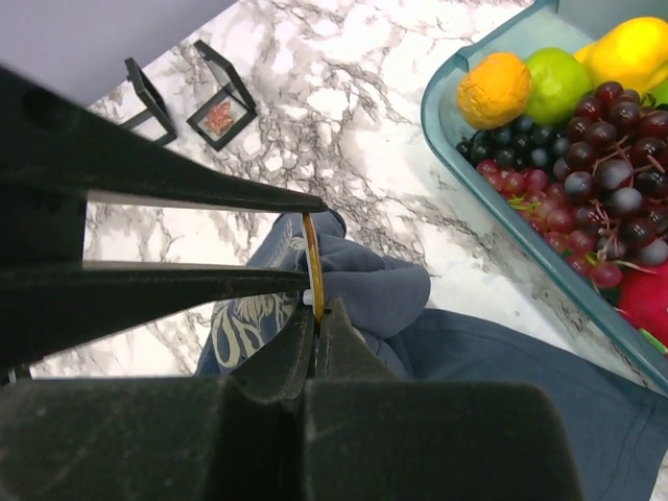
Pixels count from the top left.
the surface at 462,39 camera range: 470 millimeters
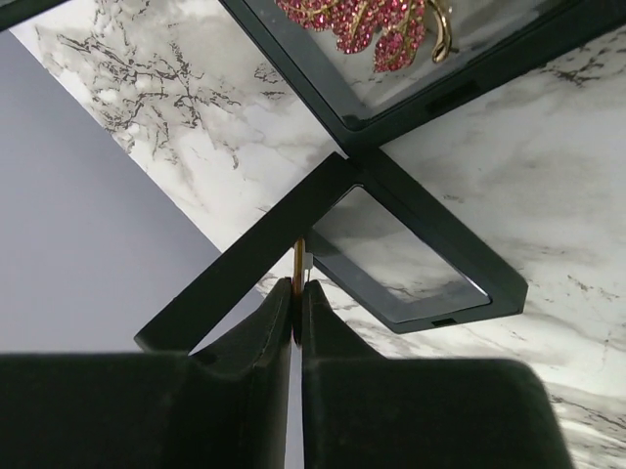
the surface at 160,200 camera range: 255 millimeters
